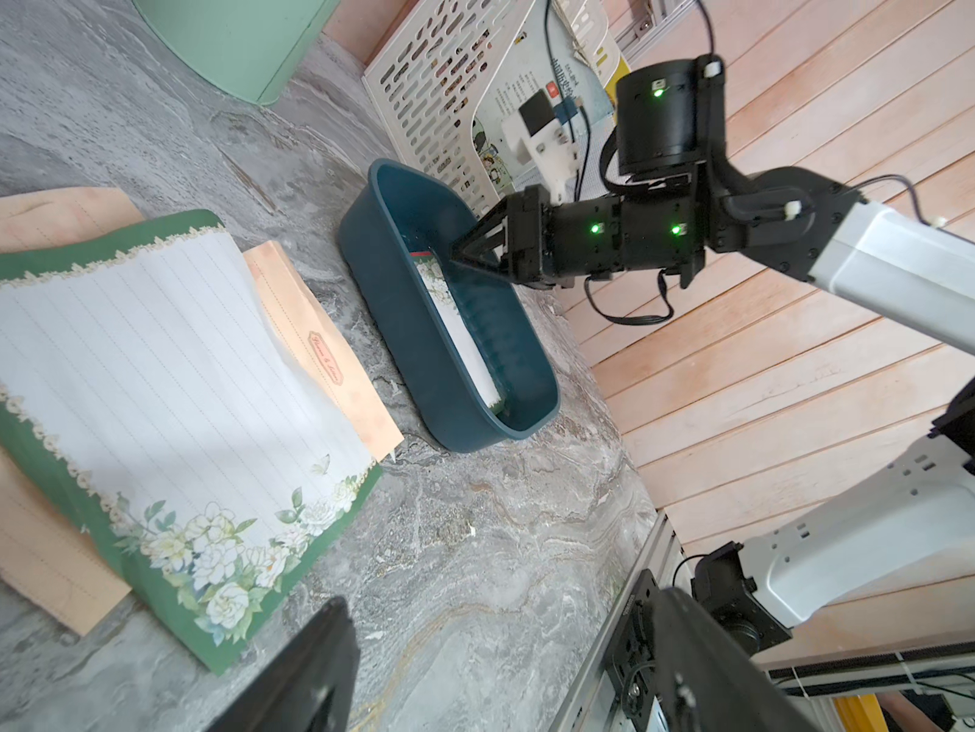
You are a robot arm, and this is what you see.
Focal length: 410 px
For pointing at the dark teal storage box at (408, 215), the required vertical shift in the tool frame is up.
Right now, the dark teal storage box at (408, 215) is 0.373 meters from the gripper tips.
